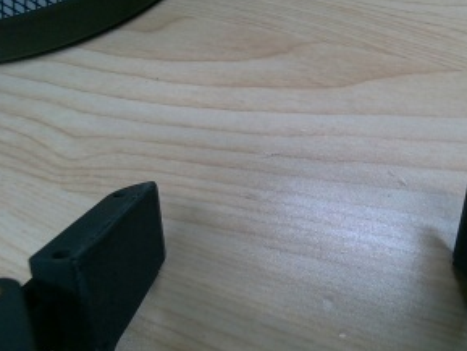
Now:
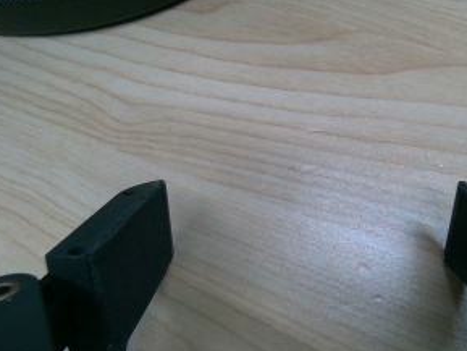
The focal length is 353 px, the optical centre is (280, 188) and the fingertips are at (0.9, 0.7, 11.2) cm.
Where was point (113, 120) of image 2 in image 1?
[58, 156]
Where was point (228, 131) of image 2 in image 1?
[181, 161]
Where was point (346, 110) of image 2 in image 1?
[305, 129]
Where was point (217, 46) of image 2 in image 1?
[167, 67]
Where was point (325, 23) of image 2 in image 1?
[280, 35]
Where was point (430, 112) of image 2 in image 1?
[392, 125]
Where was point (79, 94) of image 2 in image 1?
[20, 130]
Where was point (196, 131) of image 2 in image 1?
[147, 163]
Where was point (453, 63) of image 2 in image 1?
[413, 71]
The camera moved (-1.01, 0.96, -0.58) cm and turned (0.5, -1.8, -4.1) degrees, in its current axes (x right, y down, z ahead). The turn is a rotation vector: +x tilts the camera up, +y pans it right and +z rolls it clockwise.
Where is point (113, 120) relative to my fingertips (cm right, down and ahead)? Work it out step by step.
Same point in image 1: (58, 156)
Lens distortion: small
Corrected for the turn = (58, 156) rotated by (-0.5, 1.8, 4.1) degrees = (76, 145)
Disparity in x = 76 - 113 = -37 px
Pixels from centre = 76 - 280 = -204 px
Depth = (focal length · move right - pixels from centre · move ahead) / disparity = (353 · (-1.01) - (-204) · (-0.58)) / (-37) = (-356.53 - 118.32) / (-37) = -474.85 / (-37) = 12.8 cm
Right of the camera = (x - centre x) · depth / focal length = (113 - 280) · 12.8 / 353 = -6.1 cm
Down from the camera = (y - centre y) · depth / focal length = (120 - 188) · 12.8 / 353 = -2.5 cm
From the fingertips = (right, down, depth) - fingertips = (-6.1, -2.5, 12.8) - (0.9, 0.7, 11.2) = (-7.0, -3.2, 1.6) cm
Would the fingertips close on that exact spot? no
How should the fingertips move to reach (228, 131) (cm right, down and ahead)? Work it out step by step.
Same point in image 1: (181, 161)
Lens distortion: small
Corrected for the turn = (181, 161) rotated by (-0.5, 1.8, 4.1) degrees = (195, 158)
Disparity in x = 195 - 228 = -33 px
Pixels from centre = 195 - 280 = -85 px
Depth = (focal length · move right - pixels from centre · move ahead) / disparity = (353 · (-1.01) - (-85) · (-0.58)) / (-33) = (-356.53 - 49.3) / (-33) = -405.83 / (-33) = 12.3 cm
Right of the camera = (x - centre x) · depth / focal length = (228 - 280) · 12.3 / 353 = -1.8 cm
Down from the camera = (y - centre y) · depth / focal length = (131 - 188) · 12.3 / 353 = -2.0 cm
From the fingertips = (right, down, depth) - fingertips = (-1.8, -2.0, 12.3) - (0.9, 0.7, 11.2) = (-2.7, -2.7, 1.1) cm
Would the fingertips close on that exact spot? no
